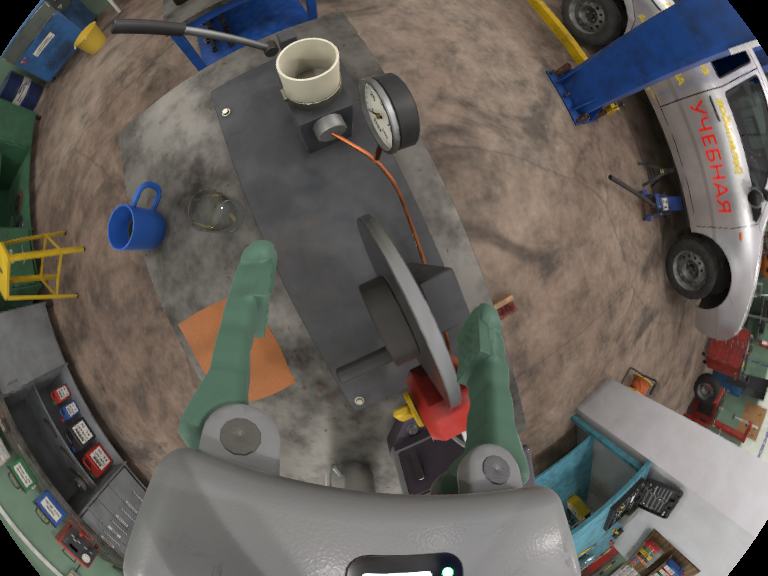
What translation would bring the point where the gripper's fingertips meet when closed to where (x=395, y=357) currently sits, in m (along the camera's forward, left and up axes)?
(0.121, -0.016, -0.063)

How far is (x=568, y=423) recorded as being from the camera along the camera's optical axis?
158.8cm

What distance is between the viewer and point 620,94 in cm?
88.2

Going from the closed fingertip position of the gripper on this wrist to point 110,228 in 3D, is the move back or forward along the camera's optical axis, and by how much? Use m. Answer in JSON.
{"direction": "forward", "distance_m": 0.159}

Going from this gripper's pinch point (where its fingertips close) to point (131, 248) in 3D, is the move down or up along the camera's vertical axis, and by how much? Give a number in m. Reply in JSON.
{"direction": "up", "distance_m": 0.072}

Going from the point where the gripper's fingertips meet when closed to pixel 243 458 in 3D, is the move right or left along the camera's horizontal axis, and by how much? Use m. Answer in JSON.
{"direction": "left", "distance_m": 0.024}

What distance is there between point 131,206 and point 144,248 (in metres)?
0.087

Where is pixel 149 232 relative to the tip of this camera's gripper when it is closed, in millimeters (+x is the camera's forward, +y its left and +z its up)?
(209, 411, 102)

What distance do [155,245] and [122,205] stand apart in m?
0.109

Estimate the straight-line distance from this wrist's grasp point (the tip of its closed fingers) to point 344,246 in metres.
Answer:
0.311

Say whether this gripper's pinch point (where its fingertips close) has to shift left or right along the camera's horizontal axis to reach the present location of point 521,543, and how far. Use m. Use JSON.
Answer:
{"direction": "right", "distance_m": 0.031}

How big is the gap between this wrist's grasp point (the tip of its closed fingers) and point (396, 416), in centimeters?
20.4

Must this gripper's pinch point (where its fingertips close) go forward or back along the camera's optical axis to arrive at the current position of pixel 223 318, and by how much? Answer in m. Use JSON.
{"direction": "back", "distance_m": 0.059}

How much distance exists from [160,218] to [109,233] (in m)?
0.110

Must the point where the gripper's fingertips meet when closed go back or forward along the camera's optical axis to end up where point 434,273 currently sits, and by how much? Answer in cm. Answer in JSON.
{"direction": "forward", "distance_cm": 13.9}

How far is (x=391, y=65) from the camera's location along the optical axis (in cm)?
113.0

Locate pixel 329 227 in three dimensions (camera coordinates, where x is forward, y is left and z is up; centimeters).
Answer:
(42.5, 8.8, 9.8)

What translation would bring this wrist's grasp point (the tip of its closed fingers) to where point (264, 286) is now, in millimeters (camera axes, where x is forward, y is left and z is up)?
(-41, 40, 5)

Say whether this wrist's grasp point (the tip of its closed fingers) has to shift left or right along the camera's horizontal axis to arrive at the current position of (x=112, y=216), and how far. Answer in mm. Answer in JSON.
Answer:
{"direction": "left", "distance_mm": 472}

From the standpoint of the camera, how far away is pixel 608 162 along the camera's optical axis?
4.489ft
